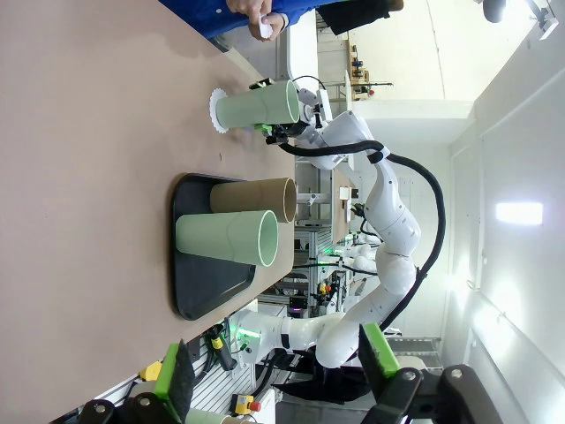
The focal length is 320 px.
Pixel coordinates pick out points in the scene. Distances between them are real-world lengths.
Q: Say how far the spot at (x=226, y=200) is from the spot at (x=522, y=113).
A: approx. 325.8 centimetres
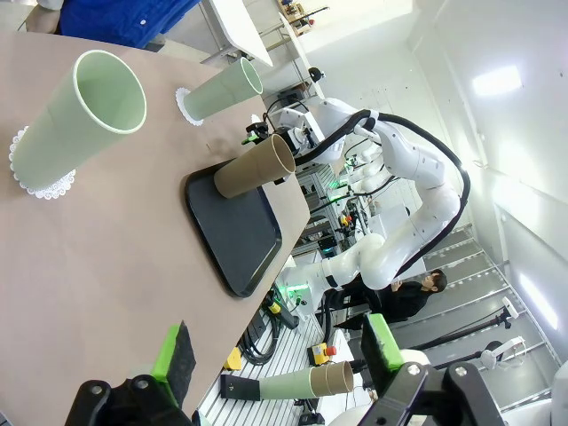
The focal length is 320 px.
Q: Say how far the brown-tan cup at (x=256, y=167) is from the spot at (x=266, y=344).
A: approx. 56.1 centimetres
